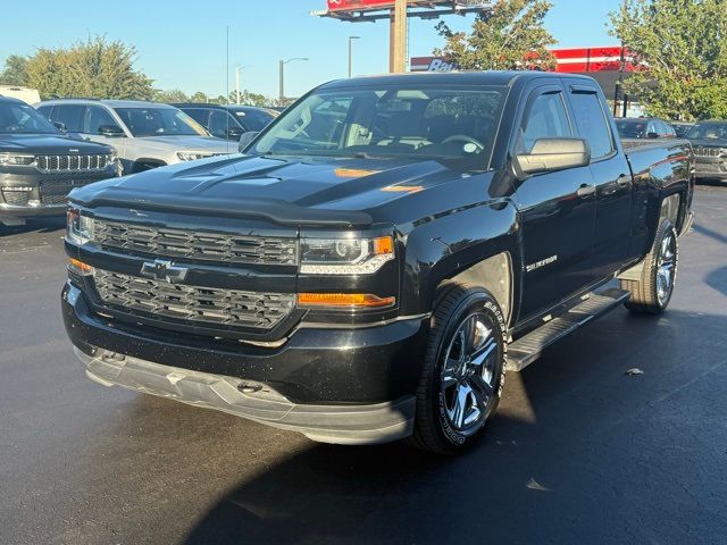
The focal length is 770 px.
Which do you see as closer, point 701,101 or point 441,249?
point 441,249

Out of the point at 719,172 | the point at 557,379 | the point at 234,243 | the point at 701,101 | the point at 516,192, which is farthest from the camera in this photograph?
the point at 701,101

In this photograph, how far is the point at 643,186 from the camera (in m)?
6.13

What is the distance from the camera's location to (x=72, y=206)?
13.5 feet

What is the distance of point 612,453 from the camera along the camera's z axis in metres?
4.01

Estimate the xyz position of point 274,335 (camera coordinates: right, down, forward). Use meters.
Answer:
(-0.38, 0.27, 3.32)

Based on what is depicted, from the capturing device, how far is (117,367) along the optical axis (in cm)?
374

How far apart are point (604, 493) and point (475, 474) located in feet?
1.98

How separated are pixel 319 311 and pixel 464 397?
3.67 ft

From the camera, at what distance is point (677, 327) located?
21.5 ft

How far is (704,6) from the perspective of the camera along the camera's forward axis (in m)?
28.1

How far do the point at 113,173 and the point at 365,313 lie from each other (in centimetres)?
853

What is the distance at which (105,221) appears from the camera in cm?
379

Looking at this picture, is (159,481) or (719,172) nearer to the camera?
(159,481)

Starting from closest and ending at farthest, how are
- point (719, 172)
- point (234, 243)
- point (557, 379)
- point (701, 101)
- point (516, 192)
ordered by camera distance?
point (234, 243), point (516, 192), point (557, 379), point (719, 172), point (701, 101)

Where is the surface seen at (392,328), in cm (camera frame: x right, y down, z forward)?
(13, 24, 334)

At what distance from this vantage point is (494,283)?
14.1 ft

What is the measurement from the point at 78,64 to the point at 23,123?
112 ft

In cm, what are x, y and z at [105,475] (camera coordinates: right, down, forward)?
(-123, 97, 368)

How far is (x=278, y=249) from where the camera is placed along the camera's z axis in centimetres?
331

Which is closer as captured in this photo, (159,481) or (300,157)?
(159,481)

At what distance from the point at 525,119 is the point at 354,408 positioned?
226 cm

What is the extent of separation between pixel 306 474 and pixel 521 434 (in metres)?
1.27
